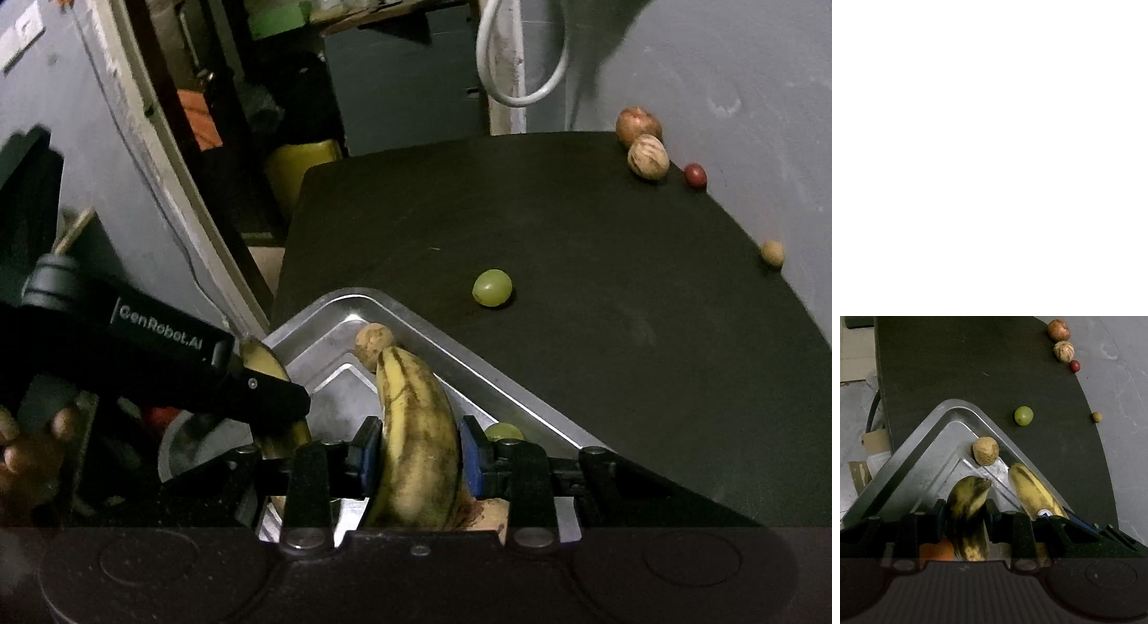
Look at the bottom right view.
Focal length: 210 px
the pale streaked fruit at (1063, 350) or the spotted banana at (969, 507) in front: the spotted banana
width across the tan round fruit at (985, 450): 28 millimeters
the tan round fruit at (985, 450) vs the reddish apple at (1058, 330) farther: the reddish apple
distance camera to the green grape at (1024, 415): 262 millimeters
